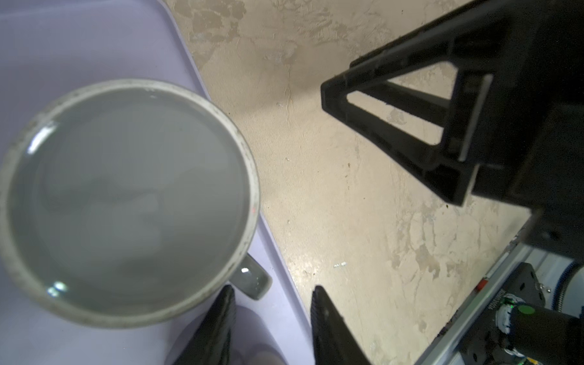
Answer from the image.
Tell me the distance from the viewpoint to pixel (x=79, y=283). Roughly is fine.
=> 0.06 meters
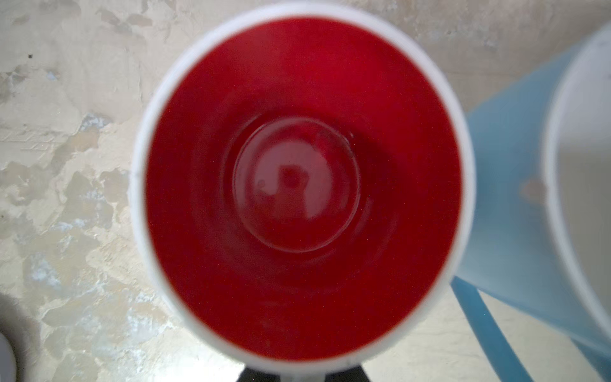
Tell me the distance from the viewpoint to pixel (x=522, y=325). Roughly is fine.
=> 0.14 meters
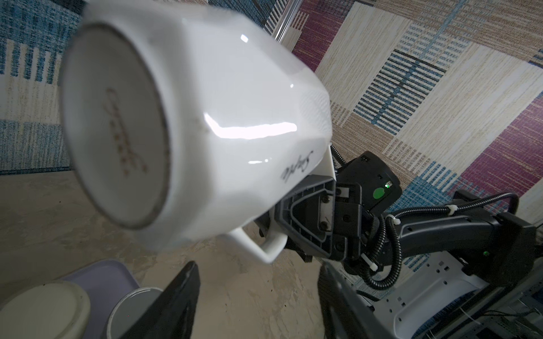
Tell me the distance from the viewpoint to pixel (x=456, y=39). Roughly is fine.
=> 0.56 meters
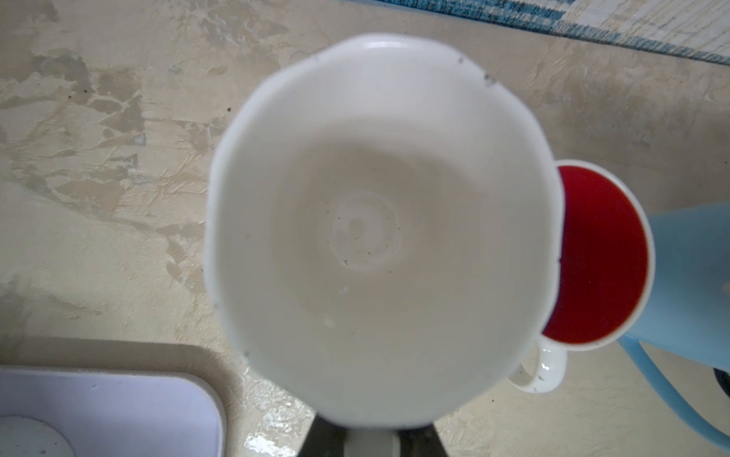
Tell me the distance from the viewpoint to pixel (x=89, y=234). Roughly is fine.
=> 0.19 meters
